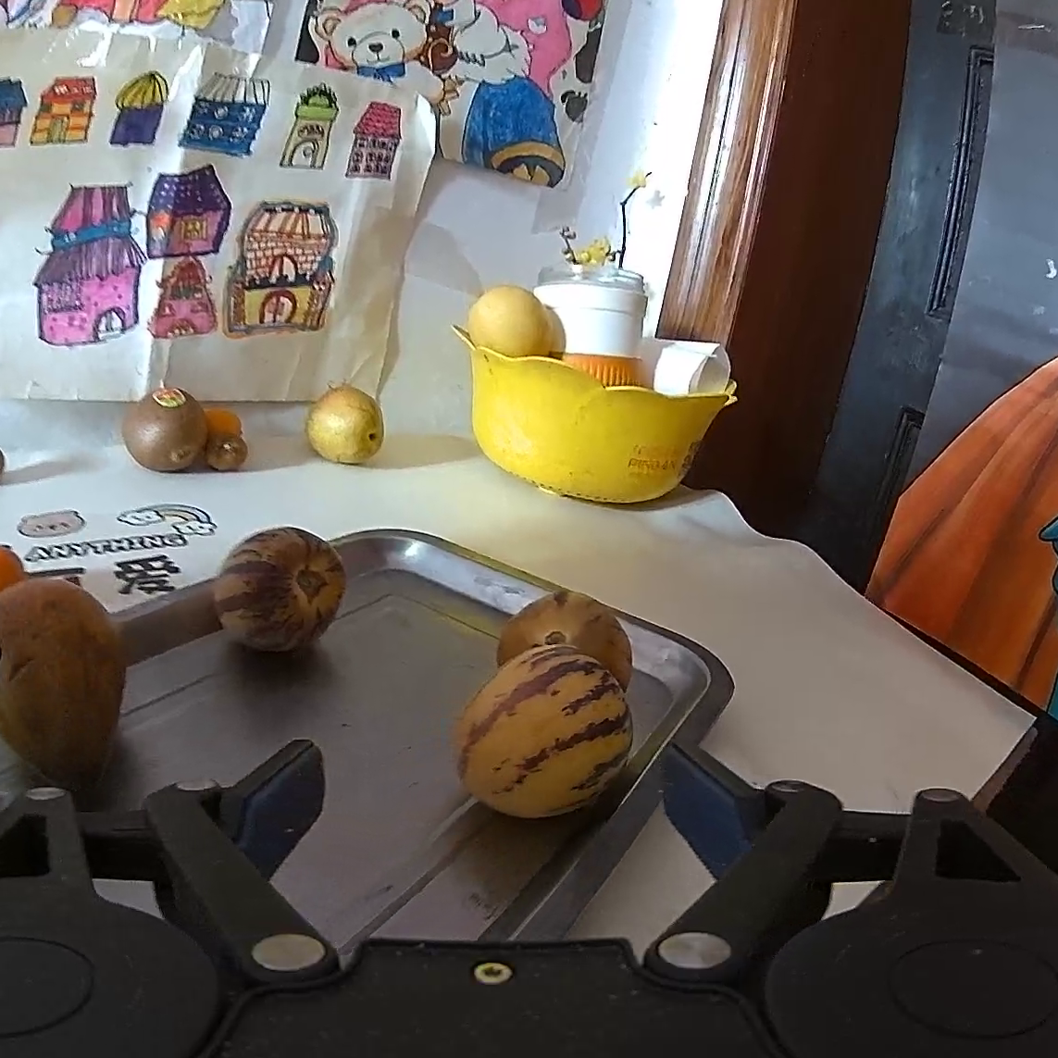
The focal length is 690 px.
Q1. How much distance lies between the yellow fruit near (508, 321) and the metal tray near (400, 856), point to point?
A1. 34.9 cm

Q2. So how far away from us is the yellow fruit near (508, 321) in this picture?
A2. 42.8 cm

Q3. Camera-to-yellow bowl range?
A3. 44.3 cm

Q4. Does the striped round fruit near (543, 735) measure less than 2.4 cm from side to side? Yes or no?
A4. no

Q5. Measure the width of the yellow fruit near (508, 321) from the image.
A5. 5.7 cm

